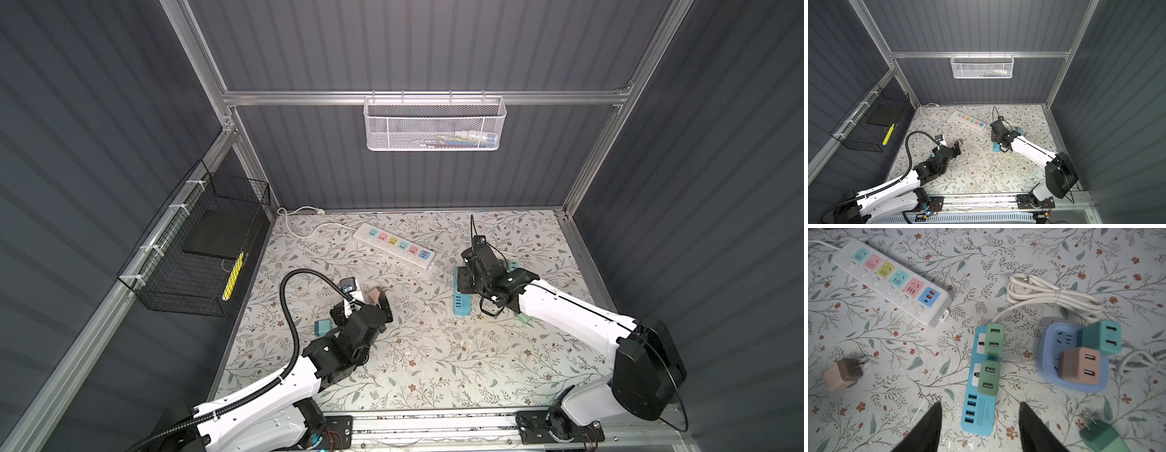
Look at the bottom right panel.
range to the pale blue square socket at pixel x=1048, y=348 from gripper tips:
16.4 cm.
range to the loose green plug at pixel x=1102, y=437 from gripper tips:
20.4 cm.
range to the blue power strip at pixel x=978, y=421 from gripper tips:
11.6 cm.
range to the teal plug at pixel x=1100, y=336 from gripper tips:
17.7 cm.
